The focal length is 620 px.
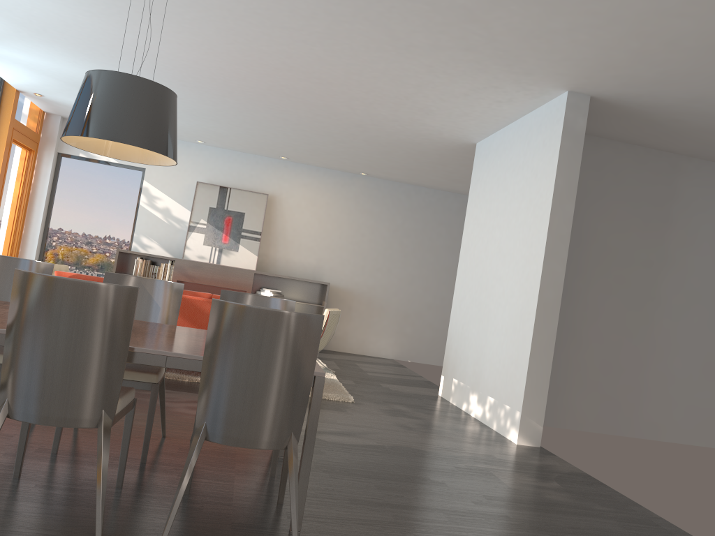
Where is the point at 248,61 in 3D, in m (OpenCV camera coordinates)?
(-1.06, -1.97, 6.07)

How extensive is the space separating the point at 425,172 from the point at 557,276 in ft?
15.6

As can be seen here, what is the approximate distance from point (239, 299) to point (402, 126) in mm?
4193

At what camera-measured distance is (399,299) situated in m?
11.1

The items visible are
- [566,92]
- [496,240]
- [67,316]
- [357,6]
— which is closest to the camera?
[67,316]

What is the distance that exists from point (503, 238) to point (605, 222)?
1.22 m

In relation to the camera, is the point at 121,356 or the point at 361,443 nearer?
the point at 121,356

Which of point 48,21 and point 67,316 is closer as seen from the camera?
point 67,316

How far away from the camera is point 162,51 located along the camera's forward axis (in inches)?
243

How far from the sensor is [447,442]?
5015 mm

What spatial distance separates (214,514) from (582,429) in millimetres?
4917

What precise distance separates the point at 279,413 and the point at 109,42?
506 centimetres

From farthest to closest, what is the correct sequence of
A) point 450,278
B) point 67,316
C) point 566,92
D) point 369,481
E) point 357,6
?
point 450,278, point 566,92, point 357,6, point 369,481, point 67,316

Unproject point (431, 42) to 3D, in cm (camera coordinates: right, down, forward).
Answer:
(59, -176, 494)

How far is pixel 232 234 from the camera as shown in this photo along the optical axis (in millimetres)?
10330

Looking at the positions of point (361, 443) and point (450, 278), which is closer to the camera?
point (361, 443)

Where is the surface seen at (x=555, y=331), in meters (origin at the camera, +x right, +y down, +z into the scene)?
(1.74, 0.60, 5.44)

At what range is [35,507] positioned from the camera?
2550mm

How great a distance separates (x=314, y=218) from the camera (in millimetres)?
10852

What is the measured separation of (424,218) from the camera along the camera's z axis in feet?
36.7

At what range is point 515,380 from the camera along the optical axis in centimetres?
558

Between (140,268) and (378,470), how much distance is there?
272 inches

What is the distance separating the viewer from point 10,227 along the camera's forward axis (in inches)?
377
